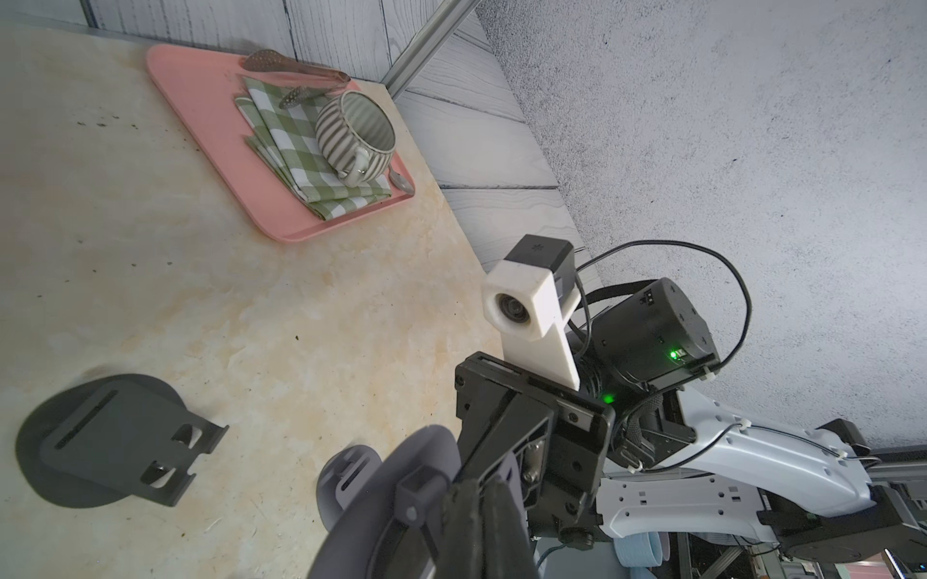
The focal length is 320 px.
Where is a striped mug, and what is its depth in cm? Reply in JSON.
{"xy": [355, 133], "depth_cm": 41.0}
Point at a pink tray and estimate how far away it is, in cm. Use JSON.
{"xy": [198, 77], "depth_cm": 35.9}
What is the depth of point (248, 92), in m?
0.396
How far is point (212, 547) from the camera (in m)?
0.260
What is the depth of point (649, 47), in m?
0.497
